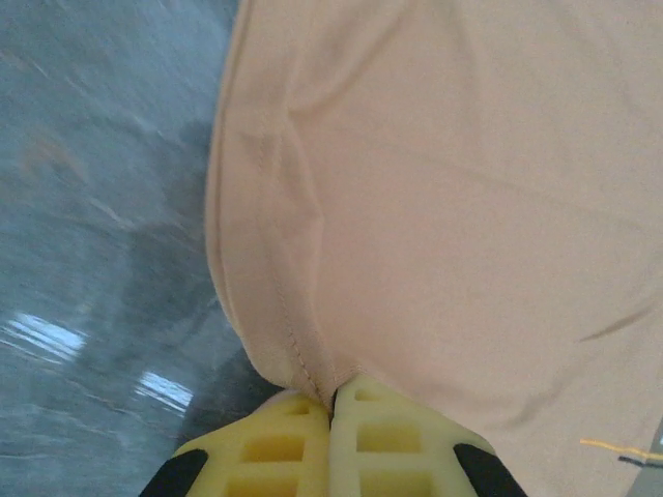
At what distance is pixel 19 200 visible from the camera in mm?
125

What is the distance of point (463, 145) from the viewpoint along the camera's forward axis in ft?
0.54

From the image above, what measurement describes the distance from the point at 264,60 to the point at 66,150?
69 mm

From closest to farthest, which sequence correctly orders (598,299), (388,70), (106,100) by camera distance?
(106,100), (388,70), (598,299)

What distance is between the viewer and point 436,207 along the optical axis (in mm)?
166

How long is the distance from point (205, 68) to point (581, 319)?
20.5 centimetres

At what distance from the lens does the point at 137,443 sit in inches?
6.00

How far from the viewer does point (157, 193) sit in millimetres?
136

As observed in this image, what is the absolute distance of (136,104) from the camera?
0.13m

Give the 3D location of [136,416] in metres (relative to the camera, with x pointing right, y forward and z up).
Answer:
(-0.071, 0.150, -0.062)

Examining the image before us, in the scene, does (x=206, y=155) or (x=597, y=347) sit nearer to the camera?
(x=206, y=155)

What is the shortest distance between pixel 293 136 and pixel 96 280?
83 millimetres

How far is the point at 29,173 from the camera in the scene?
0.409 feet

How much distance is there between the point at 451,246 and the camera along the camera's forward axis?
0.17m

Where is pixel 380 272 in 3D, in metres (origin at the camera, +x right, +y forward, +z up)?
(0.022, 0.164, -0.009)

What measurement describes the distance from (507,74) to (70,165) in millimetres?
164

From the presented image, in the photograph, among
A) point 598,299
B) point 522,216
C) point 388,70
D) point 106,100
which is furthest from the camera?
point 598,299

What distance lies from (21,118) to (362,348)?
140 millimetres

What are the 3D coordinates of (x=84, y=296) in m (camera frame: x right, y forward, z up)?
(-0.082, 0.136, -0.016)

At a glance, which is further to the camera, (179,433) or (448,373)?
(448,373)

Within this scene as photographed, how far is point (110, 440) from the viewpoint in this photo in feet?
0.49

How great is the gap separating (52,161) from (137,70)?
39 millimetres

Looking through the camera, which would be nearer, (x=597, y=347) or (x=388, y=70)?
(x=388, y=70)
